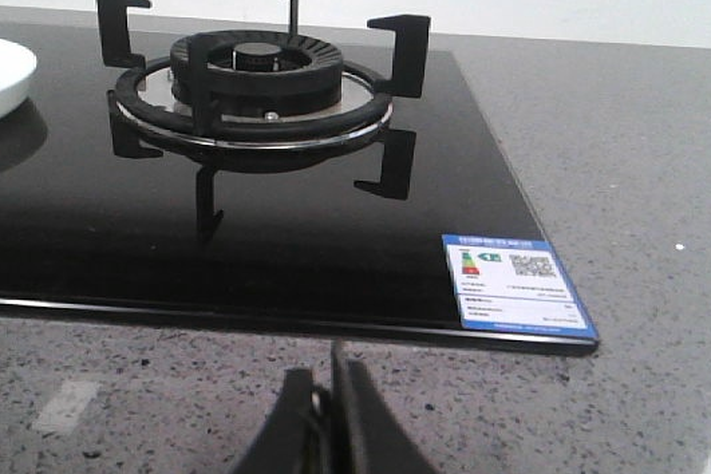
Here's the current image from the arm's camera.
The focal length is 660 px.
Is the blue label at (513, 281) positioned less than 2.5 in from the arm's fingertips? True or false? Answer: False
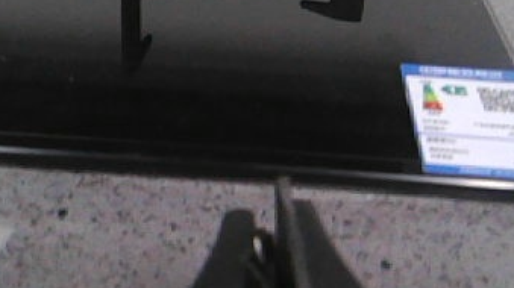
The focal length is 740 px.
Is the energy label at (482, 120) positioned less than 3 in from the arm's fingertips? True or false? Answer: False
